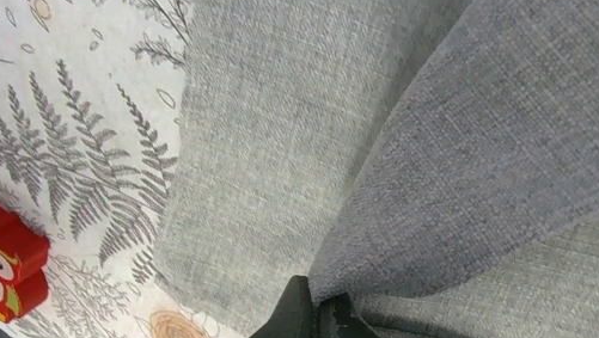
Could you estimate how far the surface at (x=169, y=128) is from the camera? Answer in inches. 7.8in
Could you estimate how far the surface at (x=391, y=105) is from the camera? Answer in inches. 6.0in
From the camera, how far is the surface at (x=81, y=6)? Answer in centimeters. 19.2cm
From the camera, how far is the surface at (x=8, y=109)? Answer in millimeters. 236mm
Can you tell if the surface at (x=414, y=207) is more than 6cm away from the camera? yes
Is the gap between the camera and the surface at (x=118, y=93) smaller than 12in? yes
